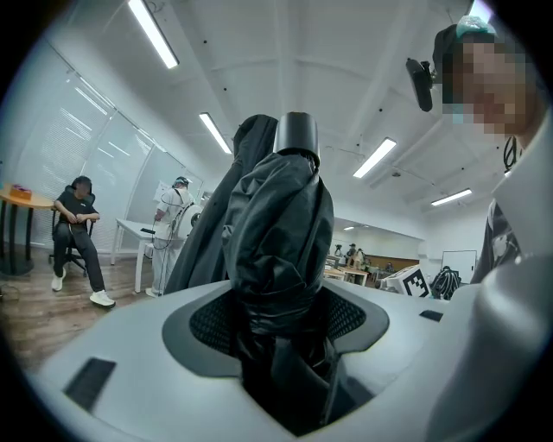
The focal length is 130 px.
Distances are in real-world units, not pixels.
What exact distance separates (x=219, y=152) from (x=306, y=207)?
4.55 meters

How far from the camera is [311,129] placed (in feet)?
0.35

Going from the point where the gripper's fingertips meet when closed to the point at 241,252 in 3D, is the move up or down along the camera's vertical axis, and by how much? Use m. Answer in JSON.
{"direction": "up", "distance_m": 0.031}

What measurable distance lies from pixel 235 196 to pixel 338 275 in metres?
2.96

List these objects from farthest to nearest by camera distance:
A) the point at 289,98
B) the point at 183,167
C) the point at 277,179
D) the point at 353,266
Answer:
the point at 353,266 > the point at 183,167 > the point at 289,98 > the point at 277,179

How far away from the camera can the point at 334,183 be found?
12.672 ft

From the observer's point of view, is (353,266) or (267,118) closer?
(267,118)

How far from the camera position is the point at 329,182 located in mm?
3869

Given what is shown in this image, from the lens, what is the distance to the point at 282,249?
0.267 ft

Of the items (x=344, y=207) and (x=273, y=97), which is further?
(x=344, y=207)

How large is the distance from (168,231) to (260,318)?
1725 mm

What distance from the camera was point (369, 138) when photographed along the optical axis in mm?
2255

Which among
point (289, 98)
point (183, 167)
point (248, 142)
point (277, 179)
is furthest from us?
point (183, 167)

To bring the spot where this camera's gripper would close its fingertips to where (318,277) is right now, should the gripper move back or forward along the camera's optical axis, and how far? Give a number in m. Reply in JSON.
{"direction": "back", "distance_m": 0.025}

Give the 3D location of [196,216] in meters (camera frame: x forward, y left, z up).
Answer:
(1.400, 0.960, 0.036)

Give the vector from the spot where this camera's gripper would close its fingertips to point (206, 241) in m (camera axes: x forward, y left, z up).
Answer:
(0.205, 0.196, -0.004)

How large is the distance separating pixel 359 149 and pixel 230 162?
3.90 metres

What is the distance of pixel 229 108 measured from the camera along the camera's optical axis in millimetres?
2462

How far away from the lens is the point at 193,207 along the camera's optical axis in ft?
4.57

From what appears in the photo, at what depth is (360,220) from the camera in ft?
12.66

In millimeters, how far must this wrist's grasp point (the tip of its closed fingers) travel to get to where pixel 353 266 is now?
4361

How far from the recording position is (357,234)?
4.75 meters

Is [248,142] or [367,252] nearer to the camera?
[248,142]

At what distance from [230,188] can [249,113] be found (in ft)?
11.04

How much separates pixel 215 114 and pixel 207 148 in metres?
1.24

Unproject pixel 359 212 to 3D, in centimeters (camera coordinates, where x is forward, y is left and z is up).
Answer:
(385.4, -268.3, 21.4)

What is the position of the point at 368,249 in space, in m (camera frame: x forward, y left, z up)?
(4.618, -3.688, -1.213)
